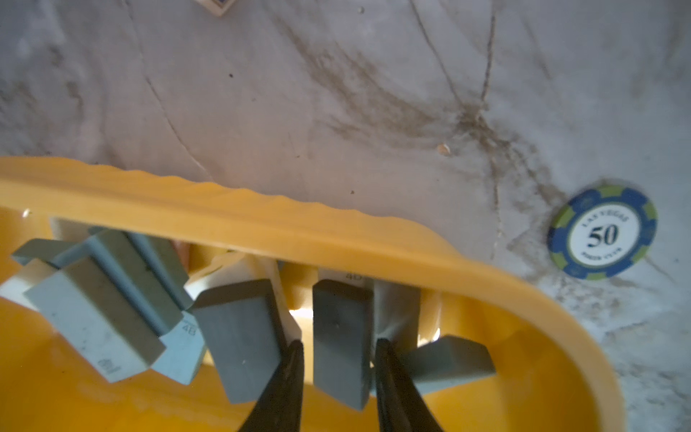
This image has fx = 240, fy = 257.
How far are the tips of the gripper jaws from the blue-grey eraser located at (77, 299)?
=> Around 4 inches.
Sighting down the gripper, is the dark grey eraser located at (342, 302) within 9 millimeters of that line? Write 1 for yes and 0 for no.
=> 0
